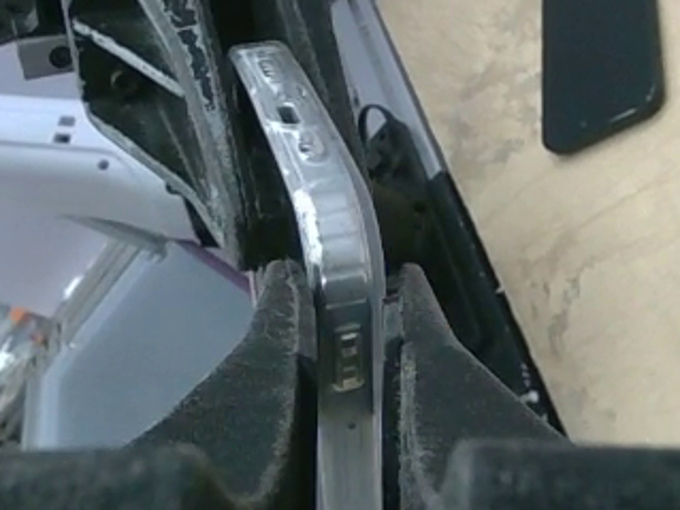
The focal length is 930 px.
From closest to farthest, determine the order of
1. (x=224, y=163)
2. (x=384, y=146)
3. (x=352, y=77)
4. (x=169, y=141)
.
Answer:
(x=224, y=163), (x=169, y=141), (x=384, y=146), (x=352, y=77)

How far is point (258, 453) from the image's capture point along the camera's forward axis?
0.08 m

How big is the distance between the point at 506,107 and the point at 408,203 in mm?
80

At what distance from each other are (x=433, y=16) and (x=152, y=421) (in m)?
0.38

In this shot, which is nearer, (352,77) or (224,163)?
(224,163)

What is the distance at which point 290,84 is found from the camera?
153 mm

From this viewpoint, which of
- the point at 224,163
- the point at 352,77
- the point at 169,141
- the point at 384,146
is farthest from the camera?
the point at 352,77

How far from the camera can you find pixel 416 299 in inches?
4.93

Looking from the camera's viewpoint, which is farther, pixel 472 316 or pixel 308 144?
pixel 472 316

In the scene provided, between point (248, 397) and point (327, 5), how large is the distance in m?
0.11

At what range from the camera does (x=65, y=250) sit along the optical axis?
1031mm

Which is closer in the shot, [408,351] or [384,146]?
[408,351]

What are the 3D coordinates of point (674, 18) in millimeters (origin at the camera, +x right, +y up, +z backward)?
(165, 117, -444)

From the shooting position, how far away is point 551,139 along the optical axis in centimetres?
47.4

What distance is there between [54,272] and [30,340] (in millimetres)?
158

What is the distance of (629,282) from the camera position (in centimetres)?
41.6

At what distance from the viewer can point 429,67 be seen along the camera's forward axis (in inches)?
24.12

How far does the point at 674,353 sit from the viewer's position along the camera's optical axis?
15.09 inches

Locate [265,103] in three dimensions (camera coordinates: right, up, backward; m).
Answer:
(-0.012, 0.025, -0.149)

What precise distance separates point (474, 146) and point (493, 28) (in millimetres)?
82

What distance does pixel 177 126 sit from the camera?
0.650 ft

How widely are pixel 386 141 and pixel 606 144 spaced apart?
173 millimetres

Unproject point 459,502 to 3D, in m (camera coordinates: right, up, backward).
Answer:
(0.005, -0.011, -0.041)
